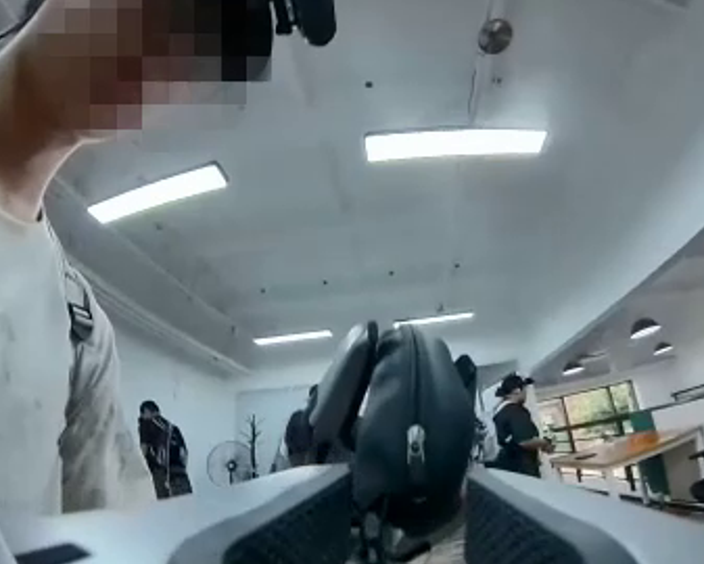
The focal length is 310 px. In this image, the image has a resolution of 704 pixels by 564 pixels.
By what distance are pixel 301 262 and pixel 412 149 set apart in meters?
2.811

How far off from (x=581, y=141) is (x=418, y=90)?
1.758 metres

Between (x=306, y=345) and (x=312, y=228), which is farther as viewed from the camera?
(x=306, y=345)

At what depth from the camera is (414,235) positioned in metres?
3.989

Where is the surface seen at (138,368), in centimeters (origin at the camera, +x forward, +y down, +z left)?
(387.9, 109.5, 291.1)

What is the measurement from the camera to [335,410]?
214mm

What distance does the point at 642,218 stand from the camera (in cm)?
209.3

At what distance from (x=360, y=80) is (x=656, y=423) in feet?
12.928

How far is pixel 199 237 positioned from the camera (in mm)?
3880

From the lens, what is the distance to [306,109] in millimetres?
2545

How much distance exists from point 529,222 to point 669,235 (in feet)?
6.378

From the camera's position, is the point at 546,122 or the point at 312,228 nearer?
the point at 546,122

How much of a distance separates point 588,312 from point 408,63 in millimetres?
3319

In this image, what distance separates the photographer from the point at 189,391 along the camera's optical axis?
178.69 inches

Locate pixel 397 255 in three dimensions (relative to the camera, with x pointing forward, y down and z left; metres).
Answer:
(4.369, -0.372, -0.633)

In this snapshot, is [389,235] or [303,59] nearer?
[303,59]

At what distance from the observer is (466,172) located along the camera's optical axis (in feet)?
10.102

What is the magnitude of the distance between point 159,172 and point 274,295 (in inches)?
101.94

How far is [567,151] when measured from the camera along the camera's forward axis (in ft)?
8.799

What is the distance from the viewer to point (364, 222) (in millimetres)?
3780

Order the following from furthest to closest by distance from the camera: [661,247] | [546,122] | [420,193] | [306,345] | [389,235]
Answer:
[306,345], [389,235], [420,193], [546,122], [661,247]

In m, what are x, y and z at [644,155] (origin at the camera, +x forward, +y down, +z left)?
(1.932, -1.185, -2.455)

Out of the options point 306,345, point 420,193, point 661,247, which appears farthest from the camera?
point 306,345
